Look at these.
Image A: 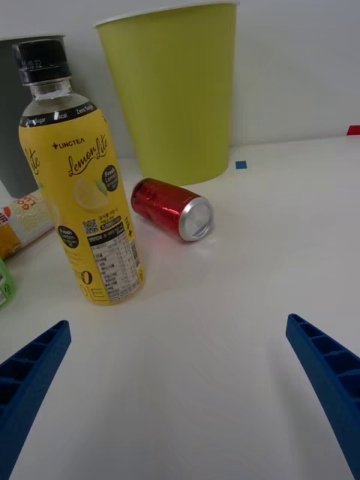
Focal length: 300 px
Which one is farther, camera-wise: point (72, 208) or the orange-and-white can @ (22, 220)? orange-and-white can @ (22, 220)
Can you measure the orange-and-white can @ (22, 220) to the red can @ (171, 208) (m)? 0.186
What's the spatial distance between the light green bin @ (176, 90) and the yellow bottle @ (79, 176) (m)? 0.252
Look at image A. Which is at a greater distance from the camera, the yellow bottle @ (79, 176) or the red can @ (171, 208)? red can
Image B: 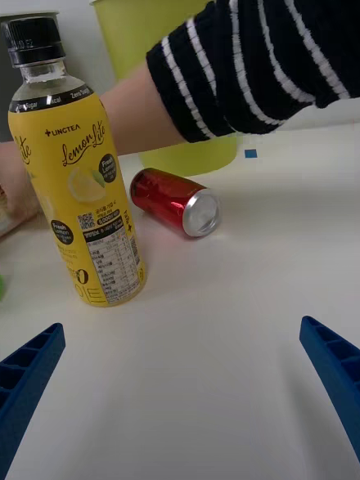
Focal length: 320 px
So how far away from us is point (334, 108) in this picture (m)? 0.570
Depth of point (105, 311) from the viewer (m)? 0.273
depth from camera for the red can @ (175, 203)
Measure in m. 0.326
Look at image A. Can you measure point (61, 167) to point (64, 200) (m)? 0.024
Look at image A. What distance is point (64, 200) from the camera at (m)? 0.209
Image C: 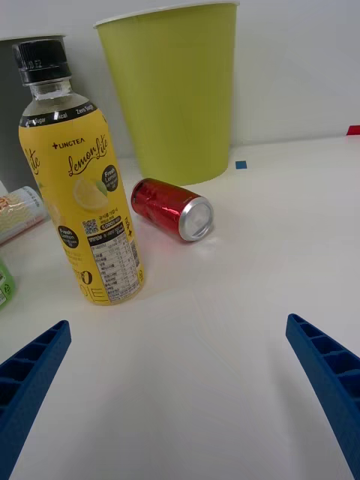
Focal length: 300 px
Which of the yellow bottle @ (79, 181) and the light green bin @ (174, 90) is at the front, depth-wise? yellow bottle
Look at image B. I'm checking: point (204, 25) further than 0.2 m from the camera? yes
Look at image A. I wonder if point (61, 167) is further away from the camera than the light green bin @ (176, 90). no
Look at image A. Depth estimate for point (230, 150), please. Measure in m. 0.594
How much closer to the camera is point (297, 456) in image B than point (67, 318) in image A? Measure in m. 0.101
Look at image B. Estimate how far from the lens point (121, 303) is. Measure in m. 0.277
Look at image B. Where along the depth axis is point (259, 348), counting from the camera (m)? 0.224
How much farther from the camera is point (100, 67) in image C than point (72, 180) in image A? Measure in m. 0.335
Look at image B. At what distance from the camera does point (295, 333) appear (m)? 0.230
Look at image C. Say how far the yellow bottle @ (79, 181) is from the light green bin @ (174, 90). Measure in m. 0.252
